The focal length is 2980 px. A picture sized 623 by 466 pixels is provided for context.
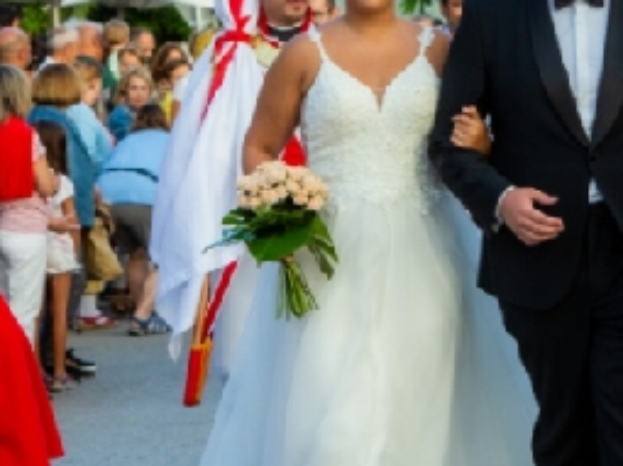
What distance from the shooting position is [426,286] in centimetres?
831

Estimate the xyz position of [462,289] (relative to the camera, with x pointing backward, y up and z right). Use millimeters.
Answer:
(-8421, -159, 429)

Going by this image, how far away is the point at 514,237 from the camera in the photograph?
7.89 m

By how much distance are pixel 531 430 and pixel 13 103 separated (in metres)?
7.67

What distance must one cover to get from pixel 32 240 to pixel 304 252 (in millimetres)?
7850

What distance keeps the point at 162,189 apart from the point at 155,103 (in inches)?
411

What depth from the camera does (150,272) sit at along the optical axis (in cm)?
2036

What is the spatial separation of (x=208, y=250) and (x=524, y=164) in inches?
59.2

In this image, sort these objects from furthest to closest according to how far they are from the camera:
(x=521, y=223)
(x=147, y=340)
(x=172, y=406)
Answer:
(x=147, y=340)
(x=172, y=406)
(x=521, y=223)

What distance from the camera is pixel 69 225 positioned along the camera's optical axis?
16.8m

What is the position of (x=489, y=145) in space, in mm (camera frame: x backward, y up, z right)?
(-8069, 239, 484)

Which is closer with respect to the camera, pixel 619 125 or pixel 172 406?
pixel 619 125

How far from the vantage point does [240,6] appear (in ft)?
33.5

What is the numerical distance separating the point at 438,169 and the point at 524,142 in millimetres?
320

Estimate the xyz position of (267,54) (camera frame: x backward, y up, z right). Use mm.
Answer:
(-10094, 604, -149)

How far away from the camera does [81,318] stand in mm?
20513

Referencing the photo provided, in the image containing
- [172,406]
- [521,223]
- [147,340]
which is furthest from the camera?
[147,340]

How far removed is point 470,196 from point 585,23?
554mm

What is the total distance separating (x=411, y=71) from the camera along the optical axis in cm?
836

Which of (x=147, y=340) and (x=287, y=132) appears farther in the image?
(x=147, y=340)

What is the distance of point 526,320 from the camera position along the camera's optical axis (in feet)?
26.2

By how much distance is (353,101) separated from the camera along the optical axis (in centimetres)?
834

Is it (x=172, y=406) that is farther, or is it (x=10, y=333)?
(x=172, y=406)
